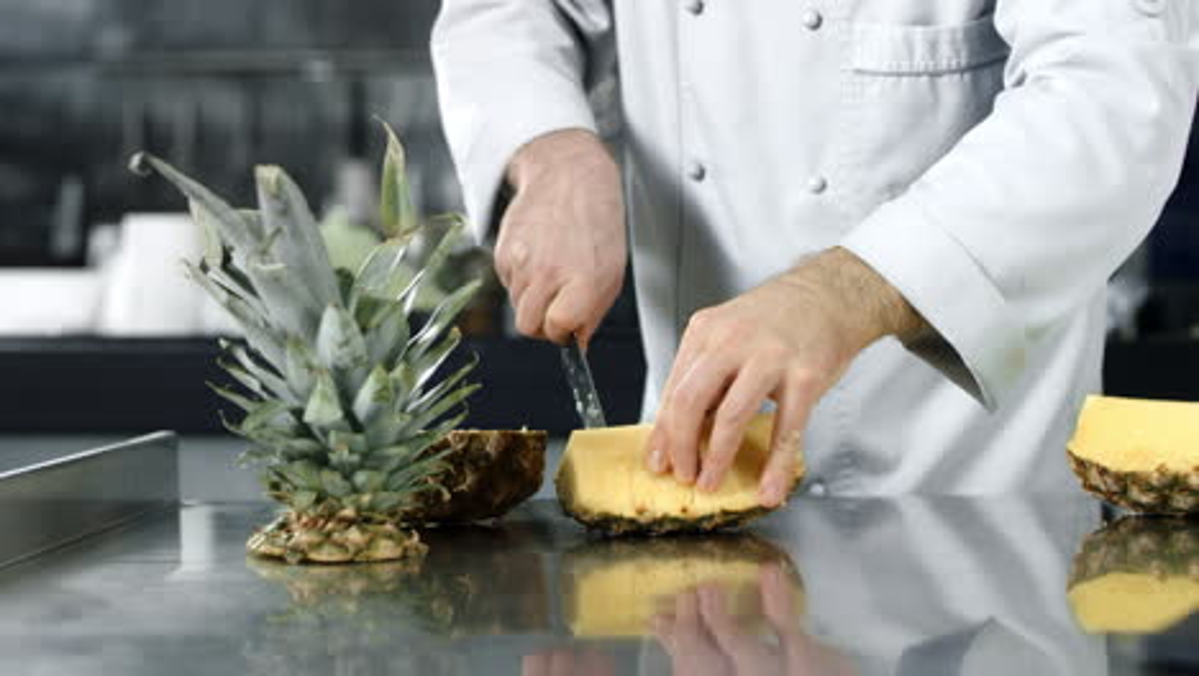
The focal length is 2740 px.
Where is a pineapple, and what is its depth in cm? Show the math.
Location: (349, 375)
Opposite edges: (257, 170), (421, 549)
Span in the image = √((421 - 257)² + (549 - 170)²) = 413 px
True span ≈ 21.8 cm
Distance = focal length × true span / span in the image = 2740 × 21.8 / 413 = 144.6 cm
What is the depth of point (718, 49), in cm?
189.7
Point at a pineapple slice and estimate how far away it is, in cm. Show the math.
Location: (649, 495)
Opposite edges: (557, 482), (798, 482)
Span in the image = 798 - 557 = 241 px
True span ≈ 13.3 cm
Distance = focal length × true span / span in the image = 2740 × 13.3 / 241 = 151.2 cm
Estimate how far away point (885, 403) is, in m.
1.871
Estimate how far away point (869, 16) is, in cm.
184.9
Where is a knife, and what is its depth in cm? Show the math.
Location: (582, 385)
Opposite edges: (572, 336), (595, 426)
Span in the image = √((595 - 572)² + (426 - 336)²) = 93 px
True span ≈ 5.8 cm
Distance = focal length × true span / span in the image = 2740 × 5.8 / 93 = 170.9 cm
